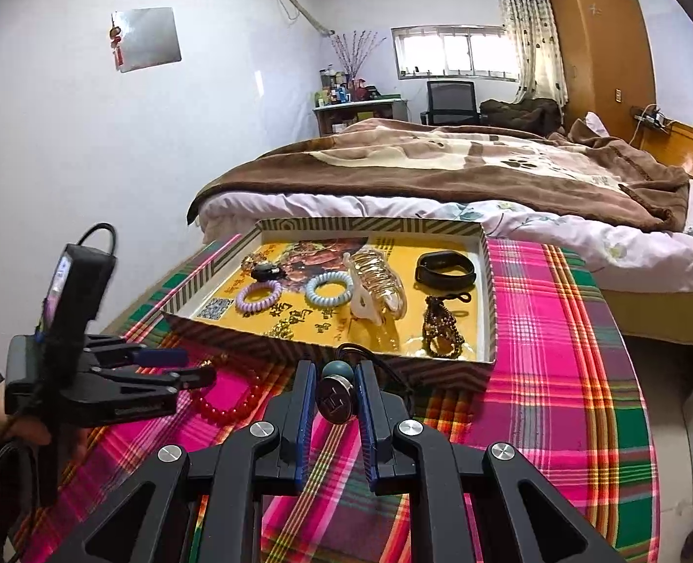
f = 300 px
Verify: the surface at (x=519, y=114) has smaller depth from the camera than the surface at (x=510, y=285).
No
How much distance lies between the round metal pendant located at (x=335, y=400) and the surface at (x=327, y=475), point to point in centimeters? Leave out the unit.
9.5
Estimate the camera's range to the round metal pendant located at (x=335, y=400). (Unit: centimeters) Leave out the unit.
11.0
